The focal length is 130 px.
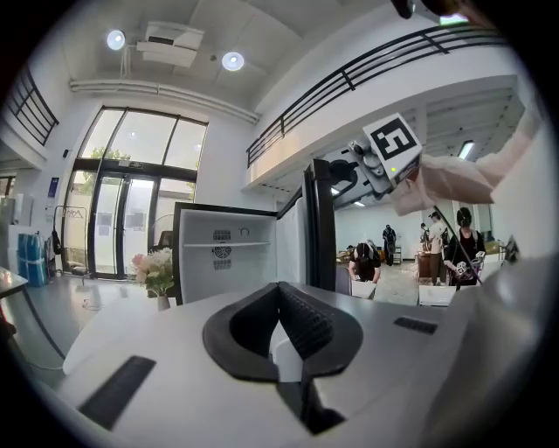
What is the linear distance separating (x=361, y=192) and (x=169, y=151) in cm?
431.2

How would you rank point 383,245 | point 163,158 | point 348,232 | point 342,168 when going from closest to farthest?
point 342,168 → point 163,158 → point 383,245 → point 348,232

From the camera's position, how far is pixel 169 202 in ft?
8.913

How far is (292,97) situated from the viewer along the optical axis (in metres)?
2.447

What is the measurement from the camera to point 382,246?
4.356 meters

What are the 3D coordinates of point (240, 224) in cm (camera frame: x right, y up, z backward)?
(-20.2, -2.8, -69.5)

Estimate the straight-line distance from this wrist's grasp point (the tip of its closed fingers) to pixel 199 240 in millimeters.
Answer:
578

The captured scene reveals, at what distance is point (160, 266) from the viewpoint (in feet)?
1.188

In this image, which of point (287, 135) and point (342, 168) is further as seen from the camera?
point (287, 135)

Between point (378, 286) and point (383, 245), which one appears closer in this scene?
point (378, 286)

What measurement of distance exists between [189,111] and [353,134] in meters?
4.343

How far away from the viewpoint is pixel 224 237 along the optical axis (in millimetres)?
639

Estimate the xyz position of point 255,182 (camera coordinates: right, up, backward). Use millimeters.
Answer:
(-546, 891, -3106)

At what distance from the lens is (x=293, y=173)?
328.2 centimetres

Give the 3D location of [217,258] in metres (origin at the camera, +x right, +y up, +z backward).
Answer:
(-0.304, -0.197, -0.608)

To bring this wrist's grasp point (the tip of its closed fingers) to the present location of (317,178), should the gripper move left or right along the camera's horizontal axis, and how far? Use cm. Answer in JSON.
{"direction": "right", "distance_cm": 6.4}

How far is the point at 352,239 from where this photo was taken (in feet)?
17.369

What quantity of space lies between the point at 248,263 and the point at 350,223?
5814 mm

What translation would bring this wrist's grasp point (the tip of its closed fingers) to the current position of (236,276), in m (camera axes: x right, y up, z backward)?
(-0.228, -0.252, -0.535)

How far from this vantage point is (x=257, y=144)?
3420 millimetres

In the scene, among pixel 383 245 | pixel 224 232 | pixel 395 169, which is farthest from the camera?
pixel 383 245

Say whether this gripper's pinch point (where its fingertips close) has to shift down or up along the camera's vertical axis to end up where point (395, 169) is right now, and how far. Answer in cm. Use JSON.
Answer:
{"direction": "up", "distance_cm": 12.0}

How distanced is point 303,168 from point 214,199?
7.703 ft

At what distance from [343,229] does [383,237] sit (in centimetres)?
176.7

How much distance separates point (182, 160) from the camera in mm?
2916

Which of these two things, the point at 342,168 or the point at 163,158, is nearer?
the point at 342,168

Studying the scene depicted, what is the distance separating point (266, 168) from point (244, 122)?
2738mm
